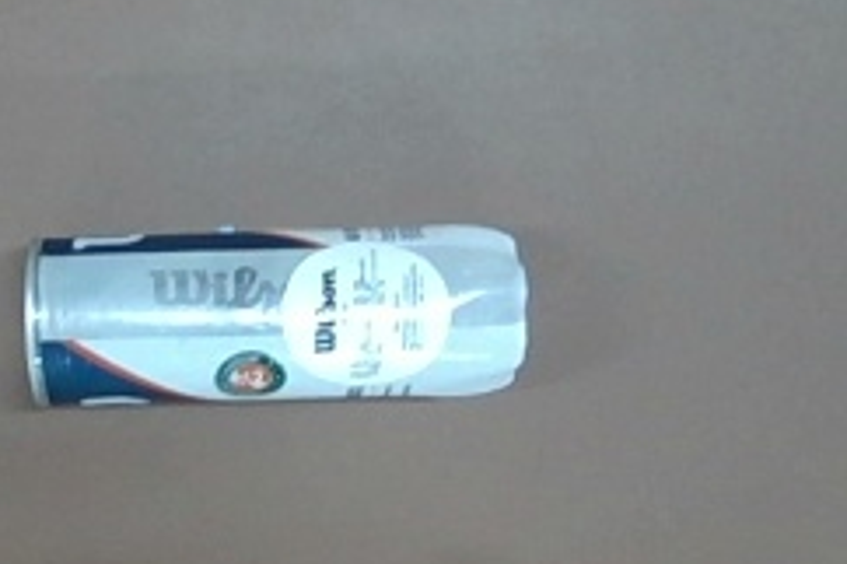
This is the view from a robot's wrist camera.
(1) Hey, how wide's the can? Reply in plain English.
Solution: Somewhere near 2.8 inches.
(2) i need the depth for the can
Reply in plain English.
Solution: Depth: 22.3 inches.
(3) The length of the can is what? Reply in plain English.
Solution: That's around 8.2 inches.
